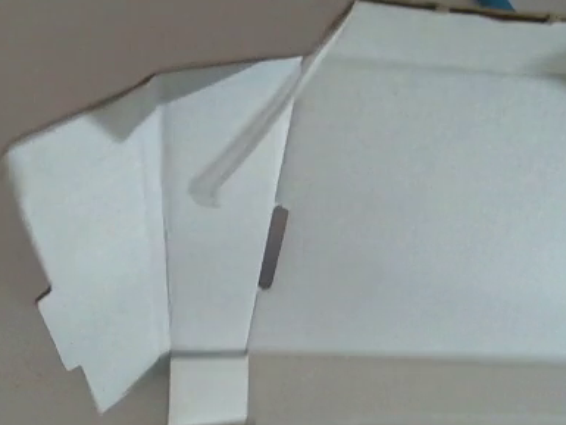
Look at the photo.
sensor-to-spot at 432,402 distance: 216 mm.
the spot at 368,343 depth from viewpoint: 212 mm.
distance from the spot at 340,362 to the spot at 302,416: 25 mm.
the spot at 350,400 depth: 211 mm.
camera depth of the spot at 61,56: 223 mm.
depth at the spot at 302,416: 208 mm.
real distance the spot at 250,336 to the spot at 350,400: 46 mm.
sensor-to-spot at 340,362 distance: 214 mm.
